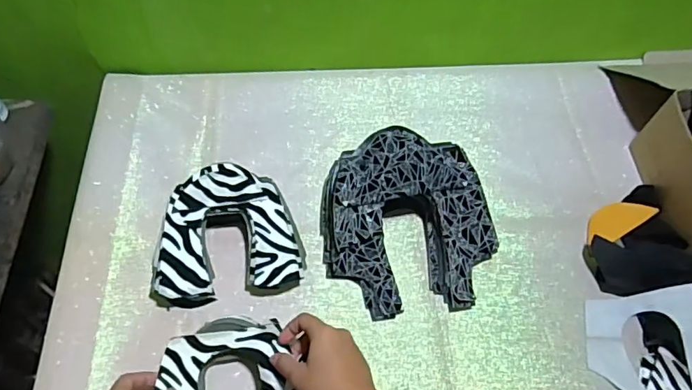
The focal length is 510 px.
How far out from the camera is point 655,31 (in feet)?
2.493

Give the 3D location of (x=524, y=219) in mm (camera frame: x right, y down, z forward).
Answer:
(229, 32, 656)

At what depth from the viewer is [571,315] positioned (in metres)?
0.596

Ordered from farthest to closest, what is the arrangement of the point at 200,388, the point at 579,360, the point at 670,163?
1. the point at 670,163
2. the point at 579,360
3. the point at 200,388

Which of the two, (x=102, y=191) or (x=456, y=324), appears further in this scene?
(x=102, y=191)

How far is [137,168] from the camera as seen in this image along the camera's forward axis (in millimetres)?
673

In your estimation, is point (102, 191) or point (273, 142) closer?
point (102, 191)

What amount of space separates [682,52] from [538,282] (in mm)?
464

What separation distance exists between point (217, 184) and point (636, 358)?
20.24 inches

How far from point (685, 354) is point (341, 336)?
1.252ft

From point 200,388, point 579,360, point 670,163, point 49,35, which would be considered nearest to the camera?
point 200,388

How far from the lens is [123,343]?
0.563 m

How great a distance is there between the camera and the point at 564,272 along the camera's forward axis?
24.57 inches

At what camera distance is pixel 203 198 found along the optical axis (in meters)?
0.592

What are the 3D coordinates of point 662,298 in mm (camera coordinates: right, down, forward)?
(358, 117, 575)

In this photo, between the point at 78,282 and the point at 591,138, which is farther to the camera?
the point at 591,138

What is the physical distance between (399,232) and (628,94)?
417 millimetres

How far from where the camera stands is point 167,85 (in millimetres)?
754

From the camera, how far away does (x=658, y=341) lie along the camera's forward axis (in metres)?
0.570

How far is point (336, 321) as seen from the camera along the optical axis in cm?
58.3

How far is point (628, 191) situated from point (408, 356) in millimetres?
377

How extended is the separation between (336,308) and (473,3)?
0.453 metres

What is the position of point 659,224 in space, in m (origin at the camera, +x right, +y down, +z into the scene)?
(0.396, 0.038, 0.644)
